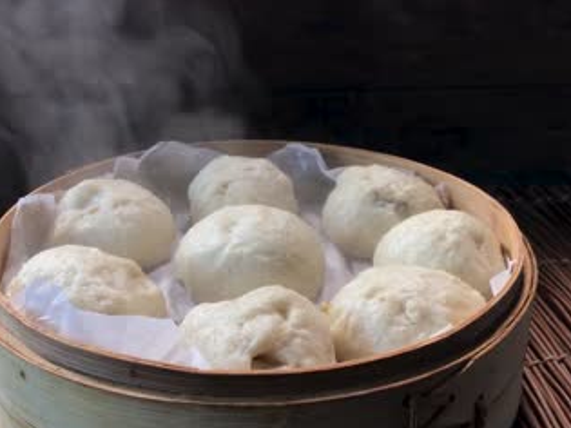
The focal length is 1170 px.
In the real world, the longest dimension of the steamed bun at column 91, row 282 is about 67 mm.
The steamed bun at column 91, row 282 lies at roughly 536 mm from the camera.
